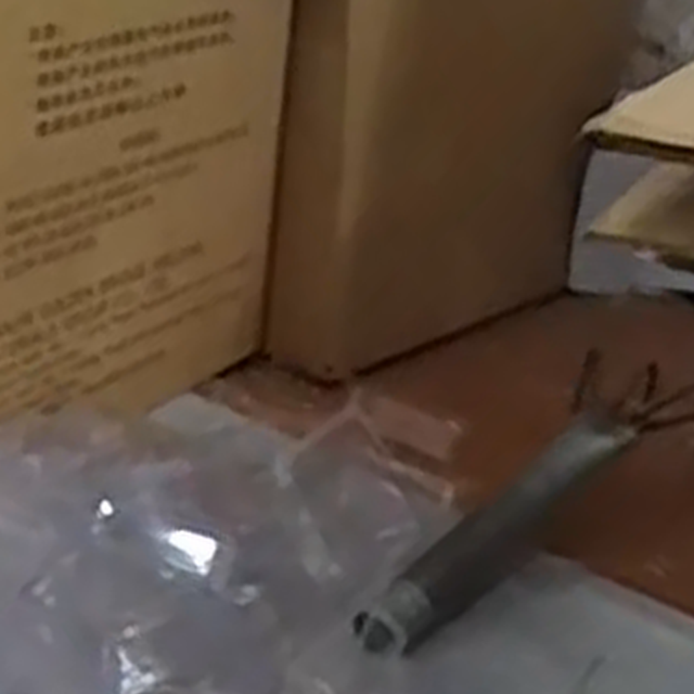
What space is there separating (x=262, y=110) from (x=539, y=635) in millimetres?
328

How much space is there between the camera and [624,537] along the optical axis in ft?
2.652

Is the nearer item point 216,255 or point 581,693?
point 581,693

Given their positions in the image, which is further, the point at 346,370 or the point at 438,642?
the point at 346,370

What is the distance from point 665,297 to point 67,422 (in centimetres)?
48.9

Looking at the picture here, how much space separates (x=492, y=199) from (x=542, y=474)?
0.302 meters

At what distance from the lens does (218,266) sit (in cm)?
84.4

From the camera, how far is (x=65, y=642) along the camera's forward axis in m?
0.593

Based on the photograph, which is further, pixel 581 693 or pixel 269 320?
pixel 269 320

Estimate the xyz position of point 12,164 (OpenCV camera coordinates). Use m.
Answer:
(-0.156, -0.085, 0.674)

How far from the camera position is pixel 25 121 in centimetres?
67.1

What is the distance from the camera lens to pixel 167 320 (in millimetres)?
822

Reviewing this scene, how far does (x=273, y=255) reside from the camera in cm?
87.9

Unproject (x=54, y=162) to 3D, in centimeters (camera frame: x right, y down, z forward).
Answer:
(-14.1, -8.9, 70.0)

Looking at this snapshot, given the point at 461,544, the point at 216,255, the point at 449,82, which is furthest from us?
the point at 449,82

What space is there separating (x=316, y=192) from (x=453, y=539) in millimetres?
250

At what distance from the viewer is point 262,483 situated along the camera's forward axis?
0.664 meters

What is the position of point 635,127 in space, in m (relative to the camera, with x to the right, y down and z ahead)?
(0.097, -0.074, 0.504)

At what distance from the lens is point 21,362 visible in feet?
2.382

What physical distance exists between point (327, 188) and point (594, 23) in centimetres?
30.2

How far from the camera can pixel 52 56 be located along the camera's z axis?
67.3cm

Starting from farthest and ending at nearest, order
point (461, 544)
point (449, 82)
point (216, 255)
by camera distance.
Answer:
point (449, 82) > point (216, 255) > point (461, 544)

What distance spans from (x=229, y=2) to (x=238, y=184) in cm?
10.7
